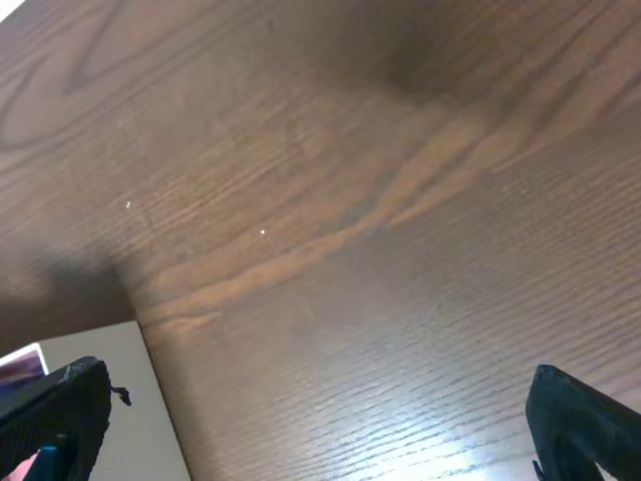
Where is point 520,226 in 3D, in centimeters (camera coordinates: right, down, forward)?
(12.5, -0.9, 27.2)

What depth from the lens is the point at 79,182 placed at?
1.235ft

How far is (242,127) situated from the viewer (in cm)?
33.1

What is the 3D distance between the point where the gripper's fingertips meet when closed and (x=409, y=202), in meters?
0.21

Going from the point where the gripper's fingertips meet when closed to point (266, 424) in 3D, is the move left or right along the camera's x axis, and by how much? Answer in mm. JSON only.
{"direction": "left", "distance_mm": 38}

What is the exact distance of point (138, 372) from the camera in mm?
330

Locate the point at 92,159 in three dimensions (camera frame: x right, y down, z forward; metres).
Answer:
(-0.198, -0.070, 0.373)

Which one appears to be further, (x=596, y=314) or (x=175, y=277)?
(x=175, y=277)

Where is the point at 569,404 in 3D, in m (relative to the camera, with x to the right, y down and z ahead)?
(0.046, 0.030, 0.080)

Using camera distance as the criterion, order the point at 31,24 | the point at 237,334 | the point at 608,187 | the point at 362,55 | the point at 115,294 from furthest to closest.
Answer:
the point at 31,24, the point at 115,294, the point at 237,334, the point at 362,55, the point at 608,187

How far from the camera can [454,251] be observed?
11.15 inches

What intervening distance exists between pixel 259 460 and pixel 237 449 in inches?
0.76

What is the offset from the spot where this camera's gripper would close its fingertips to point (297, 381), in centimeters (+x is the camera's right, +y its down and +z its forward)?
(-1.5, 6.7, 21.7)

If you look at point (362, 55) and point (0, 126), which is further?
point (0, 126)

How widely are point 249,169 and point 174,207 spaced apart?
72mm

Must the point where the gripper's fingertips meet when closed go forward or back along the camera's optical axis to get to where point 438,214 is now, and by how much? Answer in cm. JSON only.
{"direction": "forward", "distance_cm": 19.2}

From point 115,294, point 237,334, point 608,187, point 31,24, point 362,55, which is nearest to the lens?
point 608,187

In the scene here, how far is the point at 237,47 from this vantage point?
0.33 m

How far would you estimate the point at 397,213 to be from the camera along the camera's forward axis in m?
0.29

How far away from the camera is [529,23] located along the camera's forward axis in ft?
0.90

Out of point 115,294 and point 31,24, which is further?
point 31,24

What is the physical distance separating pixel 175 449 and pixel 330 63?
315mm

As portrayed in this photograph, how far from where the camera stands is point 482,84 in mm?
281

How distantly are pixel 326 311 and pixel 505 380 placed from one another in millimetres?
123

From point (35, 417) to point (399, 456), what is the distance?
0.27 meters

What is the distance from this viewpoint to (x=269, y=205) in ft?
1.06

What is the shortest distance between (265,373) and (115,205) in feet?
0.62
